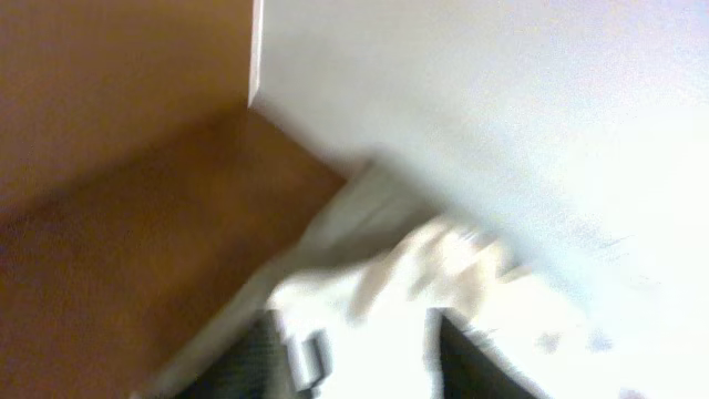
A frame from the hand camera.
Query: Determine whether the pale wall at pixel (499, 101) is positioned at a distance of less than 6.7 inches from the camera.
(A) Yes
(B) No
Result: B
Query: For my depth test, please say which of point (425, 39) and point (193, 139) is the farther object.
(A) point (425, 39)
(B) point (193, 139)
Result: B
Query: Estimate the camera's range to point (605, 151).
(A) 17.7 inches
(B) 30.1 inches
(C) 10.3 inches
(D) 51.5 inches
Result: C
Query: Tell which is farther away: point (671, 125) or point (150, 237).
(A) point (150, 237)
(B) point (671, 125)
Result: A
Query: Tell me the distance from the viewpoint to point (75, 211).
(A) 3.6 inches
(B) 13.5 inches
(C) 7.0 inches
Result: B
